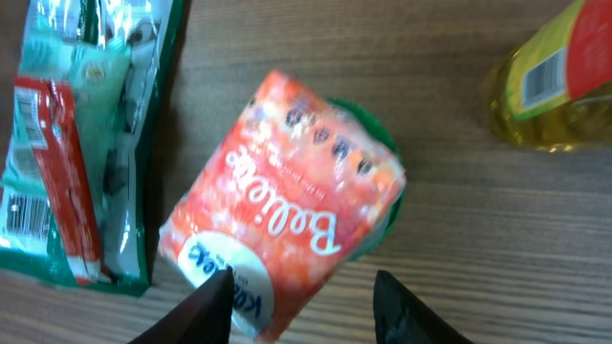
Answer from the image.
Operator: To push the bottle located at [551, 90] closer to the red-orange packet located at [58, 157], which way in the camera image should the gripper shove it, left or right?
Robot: Left.
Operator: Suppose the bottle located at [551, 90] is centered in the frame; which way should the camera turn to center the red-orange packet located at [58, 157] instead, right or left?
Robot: Left.
